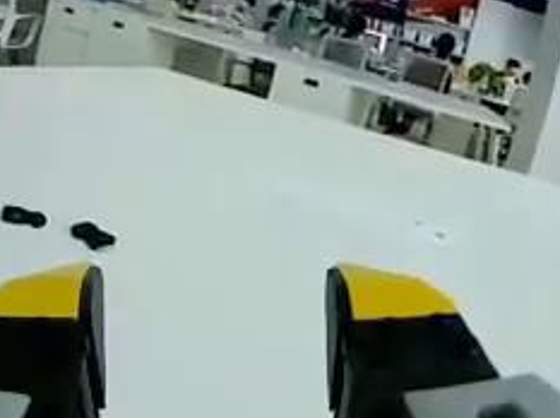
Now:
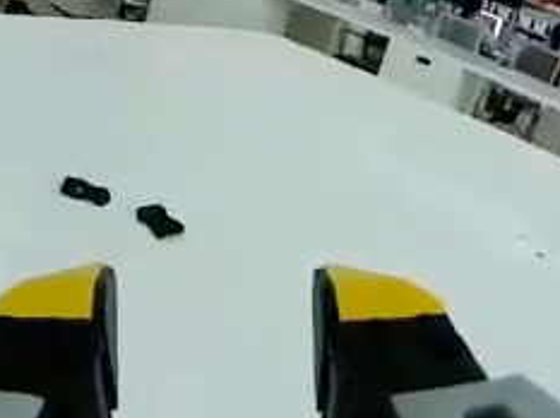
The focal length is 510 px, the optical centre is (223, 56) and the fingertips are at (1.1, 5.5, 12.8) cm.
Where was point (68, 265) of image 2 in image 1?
[53, 265]
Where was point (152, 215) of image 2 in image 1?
[85, 230]
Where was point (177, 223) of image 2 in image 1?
[109, 235]
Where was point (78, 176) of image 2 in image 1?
[14, 205]
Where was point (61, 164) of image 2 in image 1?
out of view
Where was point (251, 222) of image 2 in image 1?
[184, 234]
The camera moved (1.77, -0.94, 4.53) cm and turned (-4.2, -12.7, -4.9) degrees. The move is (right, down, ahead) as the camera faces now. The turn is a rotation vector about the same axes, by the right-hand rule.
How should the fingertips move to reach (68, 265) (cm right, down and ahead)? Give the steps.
Same point in image 1: (53, 265)
Lens distortion: too large to triangulate
Depth by eye ≈ 25.1 cm
Right of the camera ≈ -8.4 cm
Down from the camera ≈ 11.3 cm
From the fingertips = (right, down, depth) − fingertips = (-8.4, 11.3, 25.1) − (1.1, 5.5, 12.8) = (-9.5, 5.8, 12.3) cm
Between the fingers? no
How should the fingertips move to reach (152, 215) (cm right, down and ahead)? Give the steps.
Same point in image 1: (85, 230)
Lens distortion: too large to triangulate
Depth by eye ≈ 31.6 cm
Right of the camera ≈ -4.6 cm
Down from the camera ≈ 10.2 cm
From the fingertips = (right, down, depth) − fingertips = (-4.6, 10.2, 31.6) − (1.1, 5.5, 12.8) = (-5.7, 4.7, 18.8) cm
Between the fingers? no
